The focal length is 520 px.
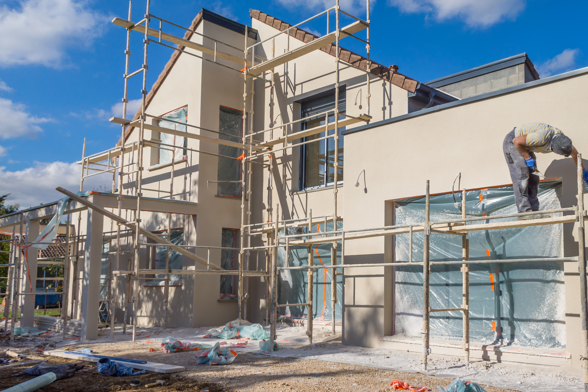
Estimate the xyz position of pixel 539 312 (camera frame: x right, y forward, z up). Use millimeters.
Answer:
(3410, 7163, -1615)

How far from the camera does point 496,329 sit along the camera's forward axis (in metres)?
7.61

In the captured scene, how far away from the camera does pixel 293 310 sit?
12.2m

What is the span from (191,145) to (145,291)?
13.1ft

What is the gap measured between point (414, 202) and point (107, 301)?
869cm

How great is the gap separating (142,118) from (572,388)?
9489 mm

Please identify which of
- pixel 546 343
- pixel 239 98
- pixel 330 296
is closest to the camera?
pixel 546 343

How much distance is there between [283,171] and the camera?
12.8 metres

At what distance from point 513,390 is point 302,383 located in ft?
7.79

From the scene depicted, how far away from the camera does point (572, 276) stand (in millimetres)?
6665

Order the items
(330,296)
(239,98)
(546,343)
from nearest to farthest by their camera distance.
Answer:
(546,343) < (330,296) < (239,98)

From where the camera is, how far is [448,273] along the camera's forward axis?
8297 mm

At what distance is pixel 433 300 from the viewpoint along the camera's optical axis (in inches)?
334

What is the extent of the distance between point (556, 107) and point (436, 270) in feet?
10.3

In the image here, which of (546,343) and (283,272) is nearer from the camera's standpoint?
(546,343)

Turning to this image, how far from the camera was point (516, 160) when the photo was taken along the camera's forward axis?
266 inches

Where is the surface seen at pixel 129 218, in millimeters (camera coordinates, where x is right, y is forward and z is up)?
(-4492, 14631, -600)

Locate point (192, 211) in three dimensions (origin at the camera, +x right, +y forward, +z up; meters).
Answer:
(-2.41, 12.67, -0.37)

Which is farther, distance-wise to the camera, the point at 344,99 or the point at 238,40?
the point at 238,40

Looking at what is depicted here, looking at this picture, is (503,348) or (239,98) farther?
(239,98)

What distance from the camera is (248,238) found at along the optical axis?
40.9 ft

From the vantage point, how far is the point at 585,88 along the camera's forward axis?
6.73 meters

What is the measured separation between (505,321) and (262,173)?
746 centimetres
